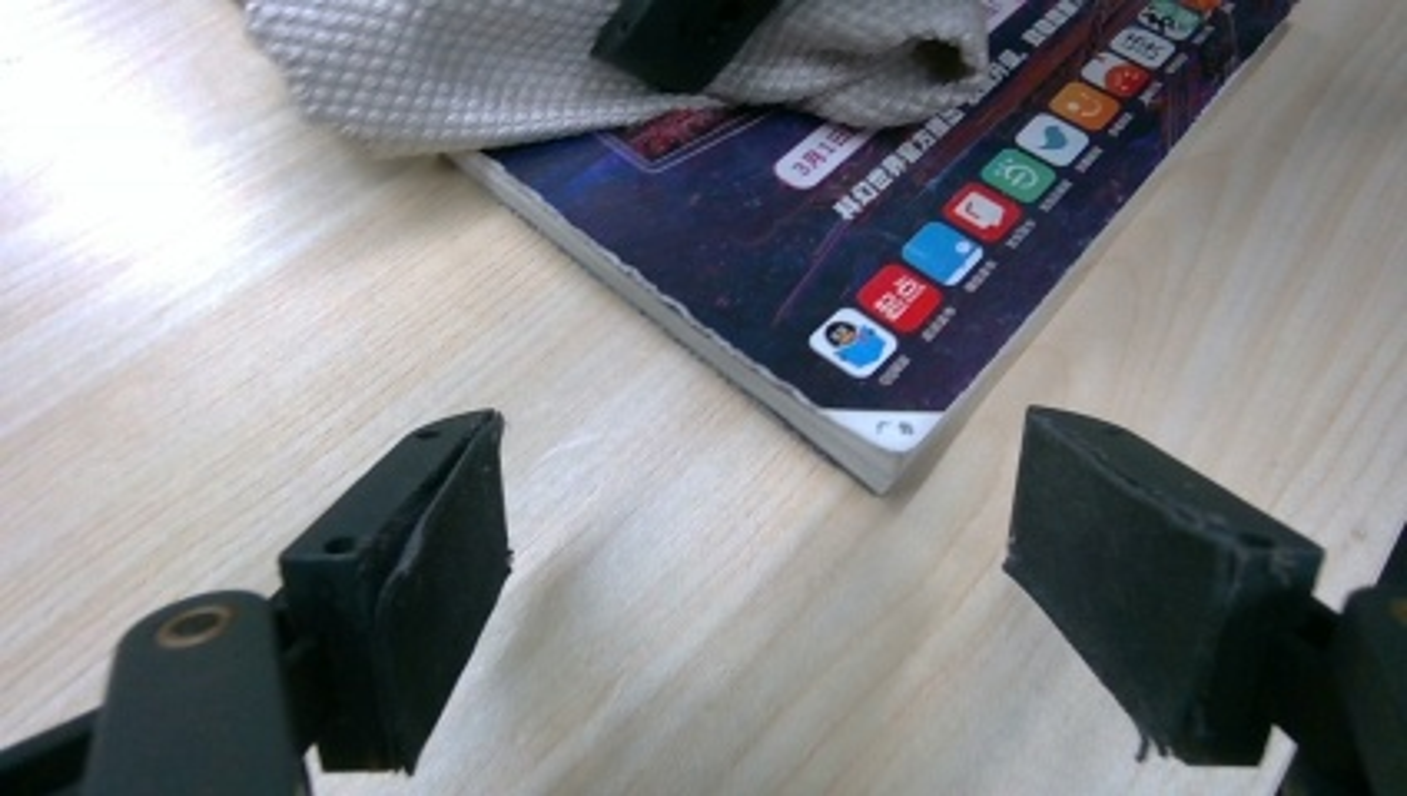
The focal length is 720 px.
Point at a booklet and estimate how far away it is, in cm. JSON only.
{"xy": [851, 257], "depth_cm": 14.1}
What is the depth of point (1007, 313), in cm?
13.5
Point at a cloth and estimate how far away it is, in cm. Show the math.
Position in the image: (433, 74)
Endpoints: (287, 77), (983, 77)
Size in pixels = 983 - 287 = 696 px
Actual size ~ 13.6 cm
Distance from the camera = focal length * actual size / size in pixels = 720 * 13.6 / 696 = 14.1 cm
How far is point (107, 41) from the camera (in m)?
0.181
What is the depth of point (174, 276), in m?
0.146
